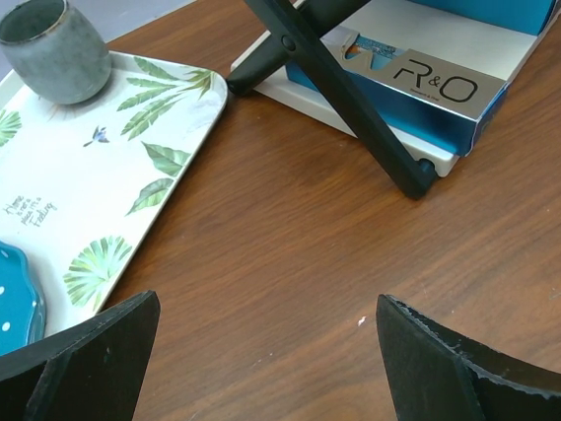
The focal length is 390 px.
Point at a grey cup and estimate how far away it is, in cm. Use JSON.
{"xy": [51, 46], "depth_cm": 37.6}
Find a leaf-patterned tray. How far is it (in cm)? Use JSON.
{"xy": [69, 182], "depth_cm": 39.6}
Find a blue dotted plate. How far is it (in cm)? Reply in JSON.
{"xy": [3, 298], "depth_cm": 33.4}
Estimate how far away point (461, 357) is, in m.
0.086
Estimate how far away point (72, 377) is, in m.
0.087
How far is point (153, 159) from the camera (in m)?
0.391
